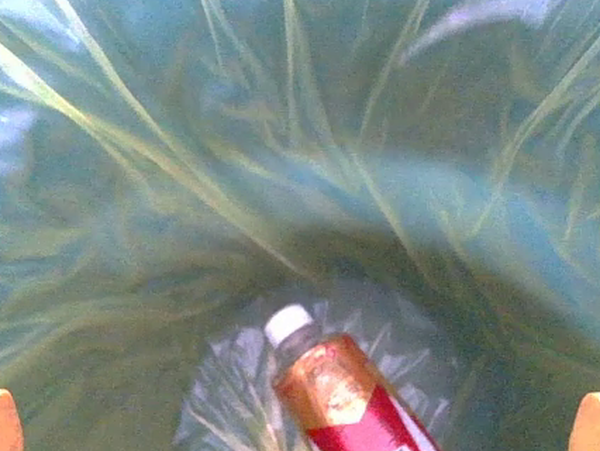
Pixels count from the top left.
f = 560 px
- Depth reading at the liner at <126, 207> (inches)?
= 7.4
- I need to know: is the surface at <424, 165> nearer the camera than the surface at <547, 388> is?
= Yes
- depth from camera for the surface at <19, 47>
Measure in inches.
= 4.9
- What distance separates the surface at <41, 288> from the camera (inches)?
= 7.0
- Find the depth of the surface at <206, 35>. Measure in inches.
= 5.8
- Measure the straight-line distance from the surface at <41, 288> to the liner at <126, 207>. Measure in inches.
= 1.5
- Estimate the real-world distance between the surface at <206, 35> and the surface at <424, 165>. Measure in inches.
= 3.9
